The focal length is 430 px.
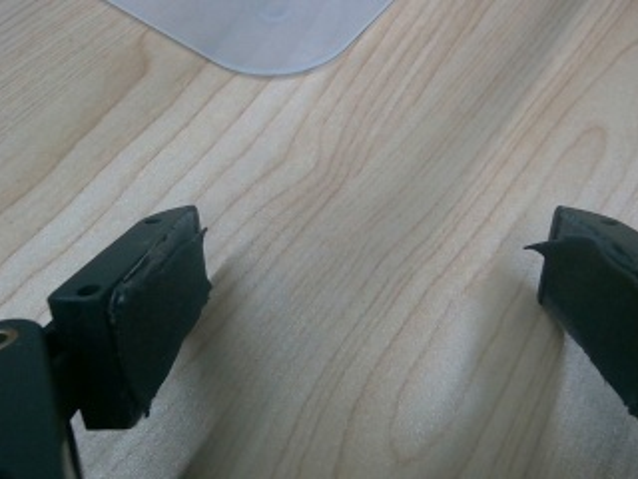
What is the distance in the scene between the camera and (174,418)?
91 mm

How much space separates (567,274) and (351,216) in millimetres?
50

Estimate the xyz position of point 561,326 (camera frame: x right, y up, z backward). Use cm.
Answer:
(5.5, -2.0, -9.5)

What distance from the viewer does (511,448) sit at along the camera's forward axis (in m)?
0.086

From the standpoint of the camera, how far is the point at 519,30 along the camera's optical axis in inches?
5.29

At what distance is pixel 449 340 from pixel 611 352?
0.033 meters

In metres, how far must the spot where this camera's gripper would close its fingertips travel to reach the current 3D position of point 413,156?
0.030

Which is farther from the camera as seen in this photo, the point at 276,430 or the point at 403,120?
the point at 403,120

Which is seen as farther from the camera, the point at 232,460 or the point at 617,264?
the point at 232,460

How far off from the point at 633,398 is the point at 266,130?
3.98 inches

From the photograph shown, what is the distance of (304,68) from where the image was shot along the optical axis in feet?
0.425

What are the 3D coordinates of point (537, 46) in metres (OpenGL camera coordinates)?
(0.069, 0.060, -0.131)

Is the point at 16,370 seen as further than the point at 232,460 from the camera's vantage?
No

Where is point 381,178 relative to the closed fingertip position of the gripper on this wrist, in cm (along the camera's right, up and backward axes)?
(0.0, 2.2, -0.1)

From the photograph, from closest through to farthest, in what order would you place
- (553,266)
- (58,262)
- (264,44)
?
(553,266)
(58,262)
(264,44)

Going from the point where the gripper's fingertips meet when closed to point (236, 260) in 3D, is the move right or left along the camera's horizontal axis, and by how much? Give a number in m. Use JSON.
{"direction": "left", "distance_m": 0.036}

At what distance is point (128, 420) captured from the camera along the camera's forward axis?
6.6cm

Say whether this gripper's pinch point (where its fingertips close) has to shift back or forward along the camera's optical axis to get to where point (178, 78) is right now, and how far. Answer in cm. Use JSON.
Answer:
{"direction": "forward", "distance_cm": 1.8}

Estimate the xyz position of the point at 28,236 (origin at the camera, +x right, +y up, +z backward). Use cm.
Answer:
(-7.2, 0.1, -11.0)

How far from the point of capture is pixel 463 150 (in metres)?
0.116

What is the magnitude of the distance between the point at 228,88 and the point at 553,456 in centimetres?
12.3

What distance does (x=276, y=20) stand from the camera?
138 mm

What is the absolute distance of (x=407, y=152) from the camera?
11.6 cm

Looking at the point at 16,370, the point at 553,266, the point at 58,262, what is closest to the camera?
the point at 16,370

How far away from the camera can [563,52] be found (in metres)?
0.130

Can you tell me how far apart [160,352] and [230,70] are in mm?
90

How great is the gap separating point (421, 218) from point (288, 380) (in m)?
0.050
